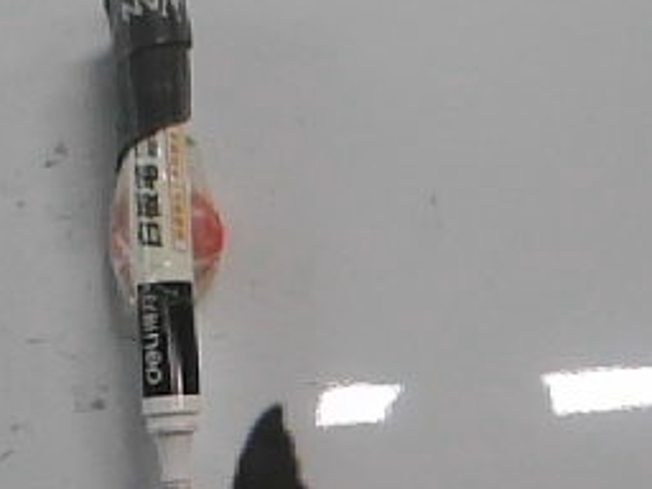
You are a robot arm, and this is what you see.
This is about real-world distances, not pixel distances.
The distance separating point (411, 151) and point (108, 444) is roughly 11.3 cm.
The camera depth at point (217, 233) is 32.2 cm.
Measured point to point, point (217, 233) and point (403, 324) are 5.4 cm apart.
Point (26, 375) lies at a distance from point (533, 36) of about 16.5 cm.
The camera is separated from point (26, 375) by 32.1 cm.
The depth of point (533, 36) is 35.1 cm.
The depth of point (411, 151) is 34.1 cm.
